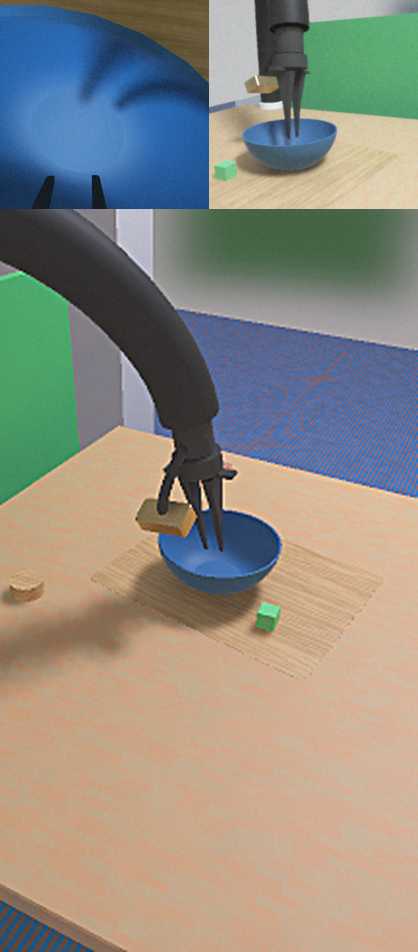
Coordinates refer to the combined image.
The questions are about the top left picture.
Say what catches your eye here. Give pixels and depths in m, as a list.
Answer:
- bowl (80, 115): 0.140 m

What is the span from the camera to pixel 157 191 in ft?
0.452

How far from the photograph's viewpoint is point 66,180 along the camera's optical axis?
165 mm

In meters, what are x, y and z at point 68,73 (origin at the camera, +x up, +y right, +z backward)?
(0.019, -0.022, -0.124)

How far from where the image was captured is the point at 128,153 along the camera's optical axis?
0.148 metres

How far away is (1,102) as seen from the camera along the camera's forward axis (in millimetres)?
131

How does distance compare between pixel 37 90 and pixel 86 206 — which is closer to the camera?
pixel 37 90

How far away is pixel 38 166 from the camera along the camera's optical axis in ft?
0.532

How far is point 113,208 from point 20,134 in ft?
0.295

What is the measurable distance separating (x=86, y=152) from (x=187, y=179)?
0.070 metres

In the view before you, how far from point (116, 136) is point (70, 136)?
34mm

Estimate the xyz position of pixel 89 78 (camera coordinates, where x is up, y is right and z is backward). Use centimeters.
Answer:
(1.6, -1.0, -12.5)

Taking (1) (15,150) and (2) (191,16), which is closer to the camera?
(2) (191,16)

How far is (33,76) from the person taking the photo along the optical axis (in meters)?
0.123

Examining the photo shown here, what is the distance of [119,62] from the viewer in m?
0.100

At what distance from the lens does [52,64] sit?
11.5cm

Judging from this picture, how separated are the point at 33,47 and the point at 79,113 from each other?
56mm
